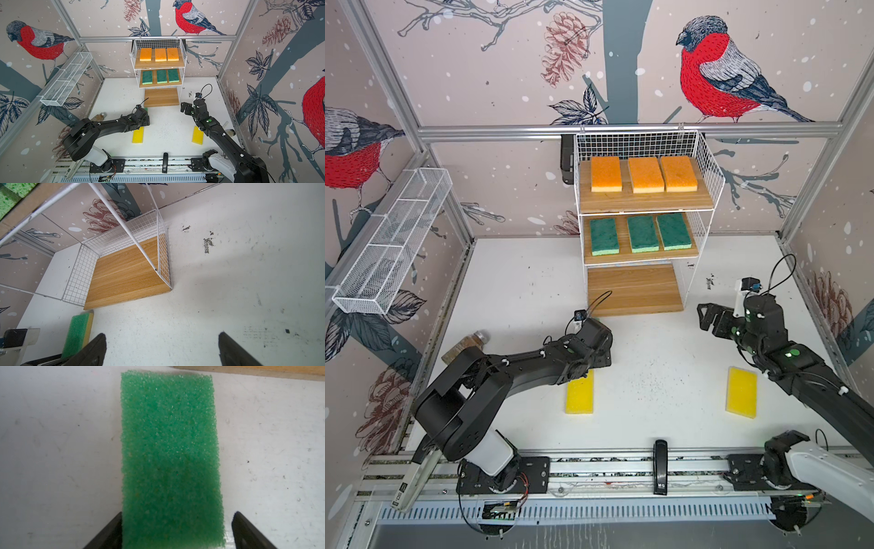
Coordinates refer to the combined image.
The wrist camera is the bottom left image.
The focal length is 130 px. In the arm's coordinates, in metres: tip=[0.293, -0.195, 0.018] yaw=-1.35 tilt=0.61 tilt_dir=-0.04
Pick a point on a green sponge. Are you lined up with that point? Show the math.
Green sponge: pixel (170, 455)
Going straight down, the gripper lands at: (177, 518)
Error right in the image ≈ -0.006 m
Error up in the image ≈ 0.042 m
Image right, in the arm's axes = (cos(yaw), sin(yaw)) = (cos(-1.35), sin(-1.35)) = (0.219, -0.976)
Image up, in the arm's axes = (-sin(yaw), cos(yaw)) = (0.976, 0.219)
Move = error right × image right + error up × image up = -0.006 × (0.219, -0.976) + 0.042 × (0.976, 0.219) = (0.040, 0.015) m
Target = tip + move = (0.293, -0.195) + (0.040, 0.015) = (0.333, -0.180) m
Distance to move = √(0.040² + 0.015²) = 0.043 m
Lined up (within 0.02 m)? 0.043 ≥ 0.02, so no
